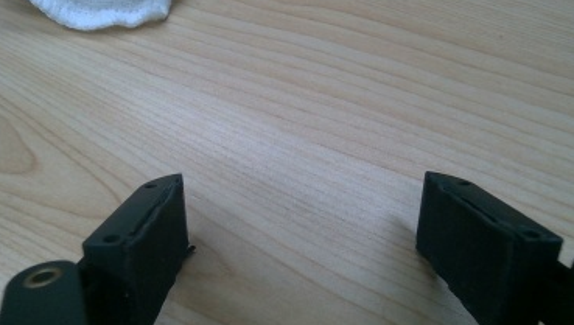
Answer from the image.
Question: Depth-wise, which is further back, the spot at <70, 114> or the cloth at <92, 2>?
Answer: The cloth at <92, 2>.

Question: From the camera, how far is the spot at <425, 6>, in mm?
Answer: 167 mm.

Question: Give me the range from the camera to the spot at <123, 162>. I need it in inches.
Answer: 4.6 in.

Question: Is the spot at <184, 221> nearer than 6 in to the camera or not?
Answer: Yes.

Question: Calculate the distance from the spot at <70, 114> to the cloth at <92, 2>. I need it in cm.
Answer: 6.2 cm.

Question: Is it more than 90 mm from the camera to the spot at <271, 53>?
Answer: Yes.

